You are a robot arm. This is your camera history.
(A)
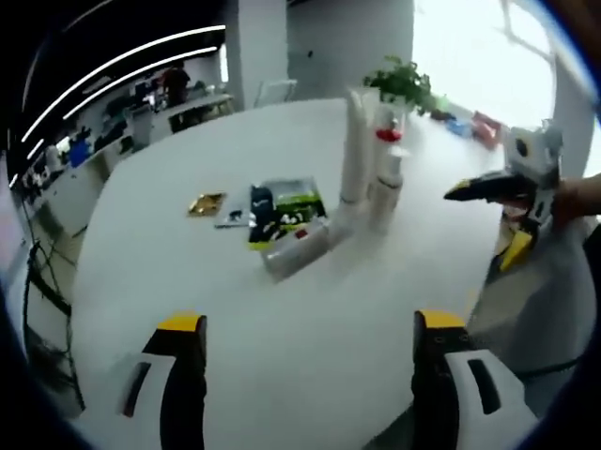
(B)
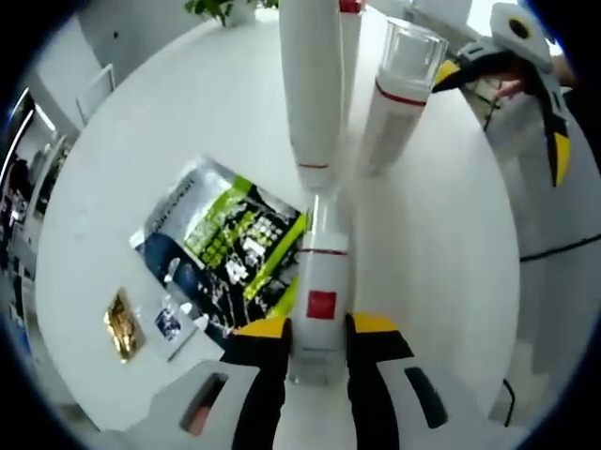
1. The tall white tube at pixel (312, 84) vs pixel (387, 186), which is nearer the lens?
The tall white tube at pixel (312, 84) is closer.
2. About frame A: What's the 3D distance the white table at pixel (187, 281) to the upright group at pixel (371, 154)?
I get 11.6 in.
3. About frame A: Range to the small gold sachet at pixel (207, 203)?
Approximately 13.3 in.
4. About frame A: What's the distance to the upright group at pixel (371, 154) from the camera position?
9.5 in from the camera.
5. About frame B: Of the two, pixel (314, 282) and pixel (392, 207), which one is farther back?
That's pixel (392, 207).
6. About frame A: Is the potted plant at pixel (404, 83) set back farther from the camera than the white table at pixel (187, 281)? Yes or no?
yes
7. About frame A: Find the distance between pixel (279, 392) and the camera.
Depth: 5.4 in.
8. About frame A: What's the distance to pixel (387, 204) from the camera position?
That's 9.4 in.
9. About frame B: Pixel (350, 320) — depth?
That's 3.8 in.
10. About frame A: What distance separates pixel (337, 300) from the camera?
Pixel (337, 300) sits about 8.2 in away.
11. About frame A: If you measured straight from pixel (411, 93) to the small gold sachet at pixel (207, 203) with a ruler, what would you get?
Around 36.6 in.
